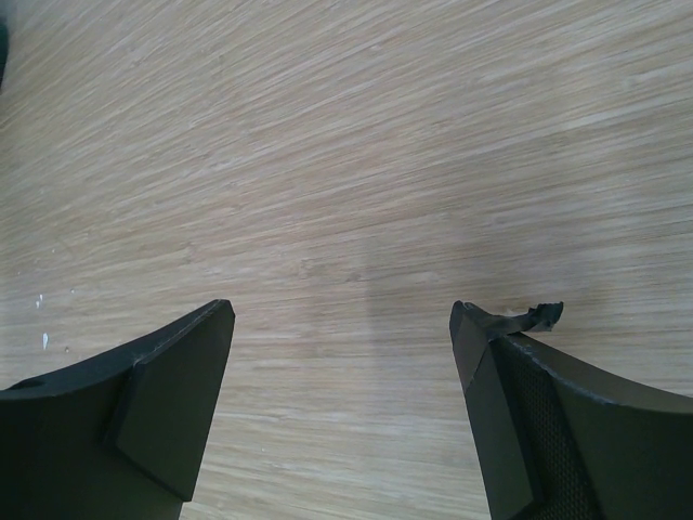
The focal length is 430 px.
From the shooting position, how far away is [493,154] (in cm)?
19.4

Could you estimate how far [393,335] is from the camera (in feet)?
0.707

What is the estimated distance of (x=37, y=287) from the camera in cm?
43.5

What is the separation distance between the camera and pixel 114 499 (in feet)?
0.267

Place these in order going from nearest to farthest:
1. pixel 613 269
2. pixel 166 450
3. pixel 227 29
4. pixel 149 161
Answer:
pixel 166 450
pixel 613 269
pixel 227 29
pixel 149 161

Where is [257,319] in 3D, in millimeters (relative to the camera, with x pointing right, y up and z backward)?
(-57, -37, -267)

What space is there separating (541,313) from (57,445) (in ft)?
0.546

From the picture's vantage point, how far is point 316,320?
24.2cm

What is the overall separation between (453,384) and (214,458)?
175 millimetres

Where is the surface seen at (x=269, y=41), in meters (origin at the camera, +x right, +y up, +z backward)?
(-0.052, 0.143, -0.277)

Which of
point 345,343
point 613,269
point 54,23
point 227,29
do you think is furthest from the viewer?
point 54,23

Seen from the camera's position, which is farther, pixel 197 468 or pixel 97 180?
pixel 97 180

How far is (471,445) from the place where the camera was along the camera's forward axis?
7.53 inches

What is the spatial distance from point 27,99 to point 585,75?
0.567 metres

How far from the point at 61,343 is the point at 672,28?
1.625ft

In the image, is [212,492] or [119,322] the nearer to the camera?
[212,492]

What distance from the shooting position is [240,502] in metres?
0.265

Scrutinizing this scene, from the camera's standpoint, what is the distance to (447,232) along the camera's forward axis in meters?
0.203

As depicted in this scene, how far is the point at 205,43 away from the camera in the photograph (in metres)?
0.312

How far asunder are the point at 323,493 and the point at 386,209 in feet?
0.522

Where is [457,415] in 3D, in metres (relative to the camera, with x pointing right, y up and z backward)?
(0.051, -0.072, -0.195)

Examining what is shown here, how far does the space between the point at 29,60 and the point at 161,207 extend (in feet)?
1.083

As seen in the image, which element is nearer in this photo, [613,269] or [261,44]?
[613,269]
